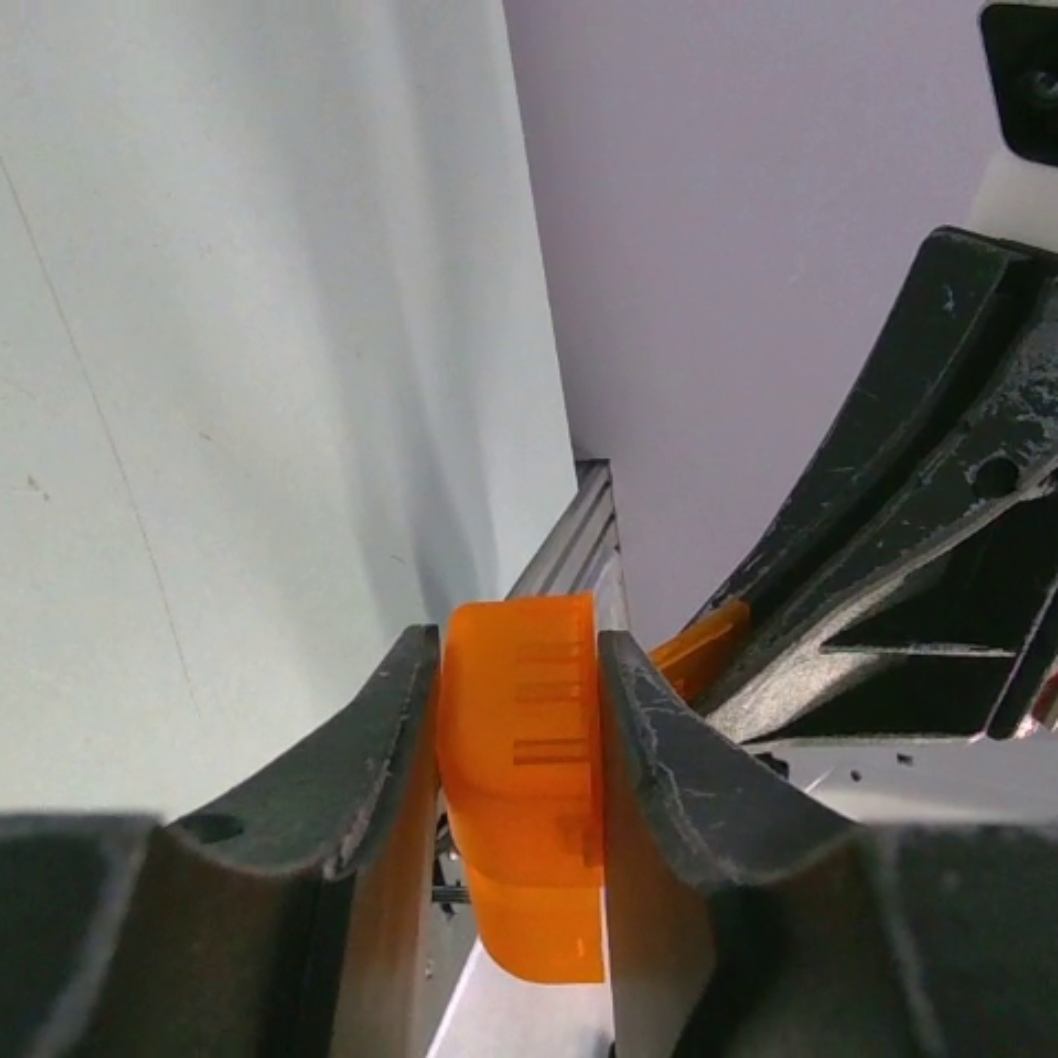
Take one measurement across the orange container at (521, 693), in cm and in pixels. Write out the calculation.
True size: about 5.7 cm
Opposite edges: (517, 601), (521, 978)
Size in pixels = sqrt((521 - 517)^2 + (978 - 601)^2) = 377 px
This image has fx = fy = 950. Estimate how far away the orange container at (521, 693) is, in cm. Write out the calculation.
Depth = focal length * true size / size in pixels = 950 * 5.7 / 377 = 14.4 cm
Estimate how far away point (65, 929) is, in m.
0.035
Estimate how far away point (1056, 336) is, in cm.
18.1
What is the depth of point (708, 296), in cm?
70.5
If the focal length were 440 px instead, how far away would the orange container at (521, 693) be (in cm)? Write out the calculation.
Depth = focal length * true size / size in pixels = 440 * 5.7 / 377 = 6.7 cm
